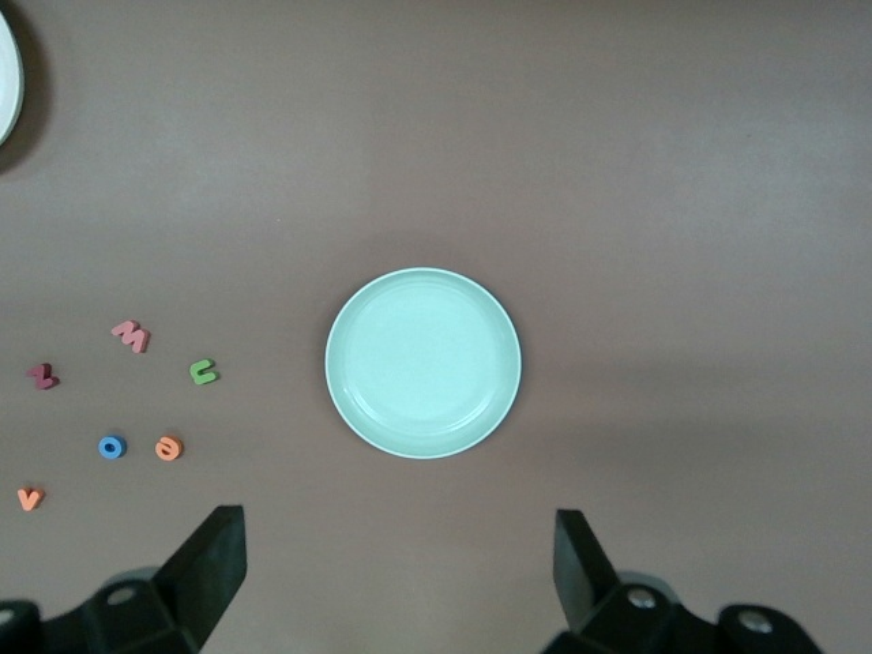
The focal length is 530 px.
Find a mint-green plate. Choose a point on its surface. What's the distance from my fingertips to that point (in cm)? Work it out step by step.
Where the fingertips would meet: at (404, 521), depth ≈ 16.4 cm
Mint-green plate: at (423, 344), depth ≈ 55.4 cm
Ahead = object depth - fingertip depth = 55.4 - 16.4 = 39.0 cm
Right of the fingertips ≈ -0.6 cm
Down from the fingertips ≈ -4.4 cm
Total distance = √(ahead² + right² + down²) = √(39.0² + (-0.6)² + (-4.4)²) = 39.3 cm
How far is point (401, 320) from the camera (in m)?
0.549
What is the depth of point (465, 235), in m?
0.540
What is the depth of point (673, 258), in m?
0.543
